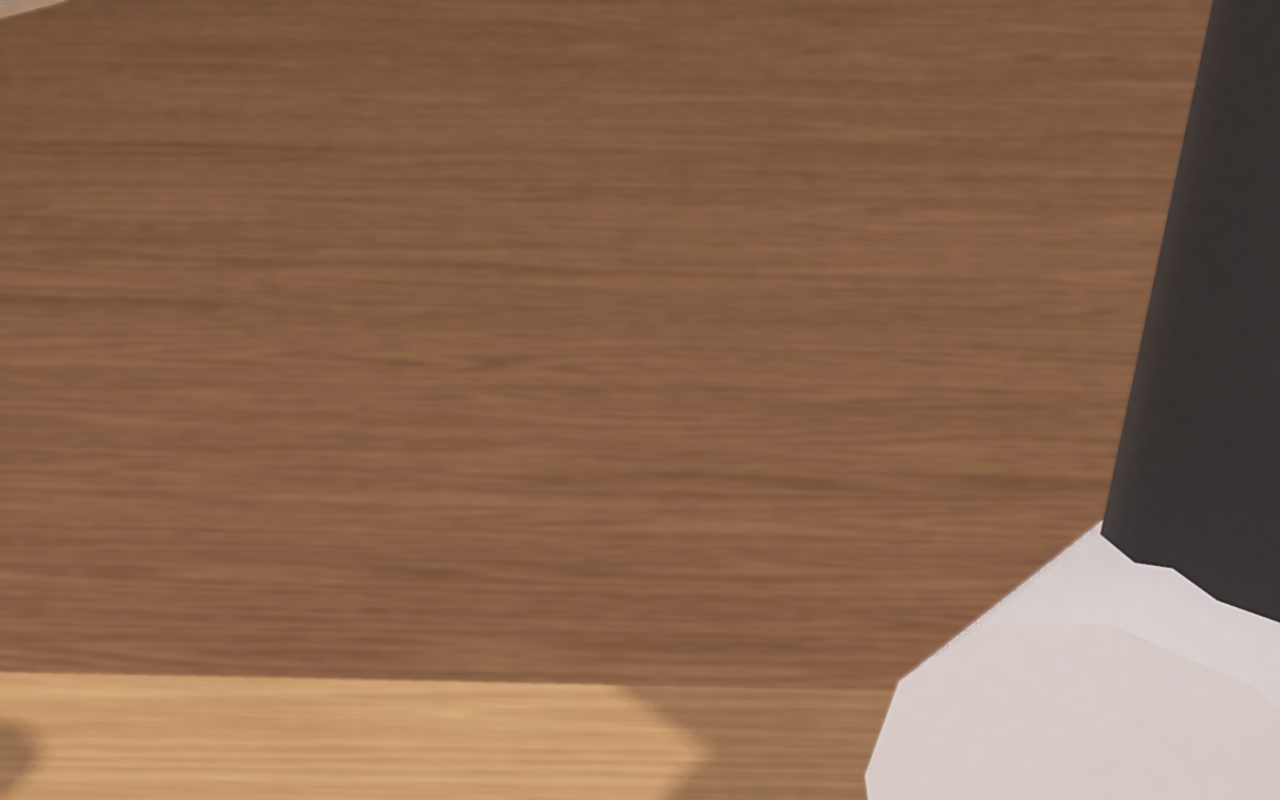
**Question:** which is nearer, pixel x=1247, y=71 or pixel x=465, y=275
**Answer:** pixel x=1247, y=71

**Question:** what is distance of pixel x=760, y=169 to the camera
Answer in cm.
**Answer:** roughly 262 cm

**Question:** What's the z-distance of pixel x=849, y=483 from the camera in cm?
**Answer:** roughly 192 cm

